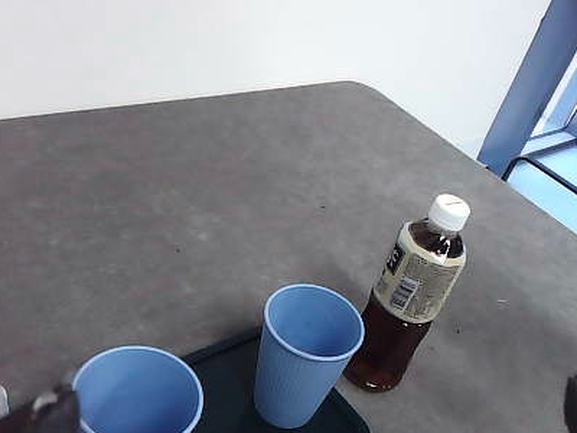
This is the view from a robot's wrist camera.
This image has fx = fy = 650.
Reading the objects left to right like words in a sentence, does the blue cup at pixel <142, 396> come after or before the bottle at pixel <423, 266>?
Before
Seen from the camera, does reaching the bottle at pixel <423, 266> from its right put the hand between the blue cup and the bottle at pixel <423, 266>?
No
